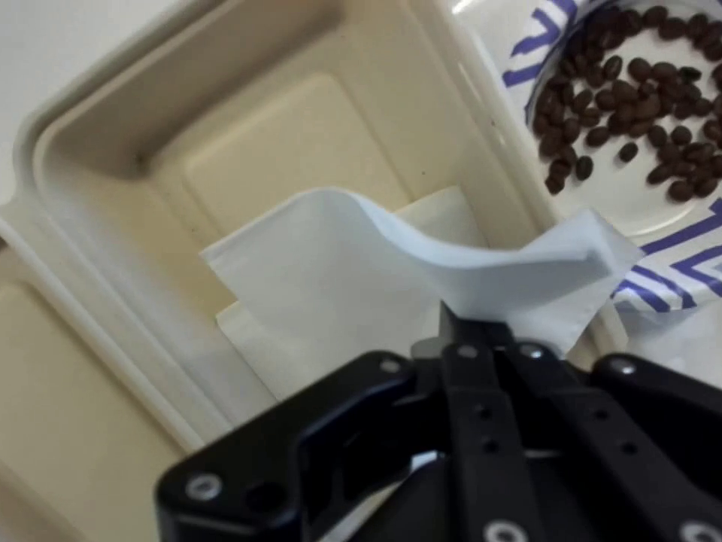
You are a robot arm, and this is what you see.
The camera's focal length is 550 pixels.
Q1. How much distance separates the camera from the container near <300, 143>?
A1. 22.7 centimetres from the camera.

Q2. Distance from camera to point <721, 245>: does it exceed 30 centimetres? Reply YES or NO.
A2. NO.

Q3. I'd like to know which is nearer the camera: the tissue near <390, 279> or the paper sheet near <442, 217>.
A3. The tissue is nearer.

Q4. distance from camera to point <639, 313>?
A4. Its depth is about 26.6 centimetres.

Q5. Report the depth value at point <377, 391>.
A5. It's roughly 11.1 centimetres from the lens.

